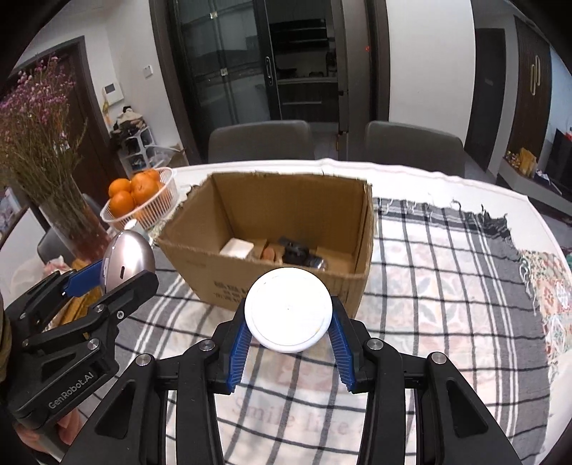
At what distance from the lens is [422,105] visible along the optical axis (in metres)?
0.968

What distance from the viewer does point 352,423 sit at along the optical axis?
0.192m

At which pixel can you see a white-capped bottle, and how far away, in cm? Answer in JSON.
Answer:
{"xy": [289, 309], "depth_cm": 9.3}

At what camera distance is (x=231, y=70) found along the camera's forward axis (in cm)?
113.6

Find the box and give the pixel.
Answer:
[282, 250]

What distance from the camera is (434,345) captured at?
0.783 feet

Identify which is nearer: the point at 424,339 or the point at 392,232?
the point at 424,339

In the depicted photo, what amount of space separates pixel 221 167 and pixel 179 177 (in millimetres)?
157

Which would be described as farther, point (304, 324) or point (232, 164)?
point (232, 164)

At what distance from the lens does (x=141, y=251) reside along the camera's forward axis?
4.86 inches

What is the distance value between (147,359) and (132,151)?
204.5cm

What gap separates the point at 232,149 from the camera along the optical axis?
2.231ft

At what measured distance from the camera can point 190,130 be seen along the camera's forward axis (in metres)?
1.512

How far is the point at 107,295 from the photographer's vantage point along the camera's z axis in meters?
0.090

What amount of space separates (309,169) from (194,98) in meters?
1.443

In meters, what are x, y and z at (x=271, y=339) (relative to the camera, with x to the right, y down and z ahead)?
(-0.007, 0.040, 0.088)

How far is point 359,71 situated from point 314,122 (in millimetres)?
1973

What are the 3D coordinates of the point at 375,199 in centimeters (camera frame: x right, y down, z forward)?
(19.4, -10.6, 46.5)
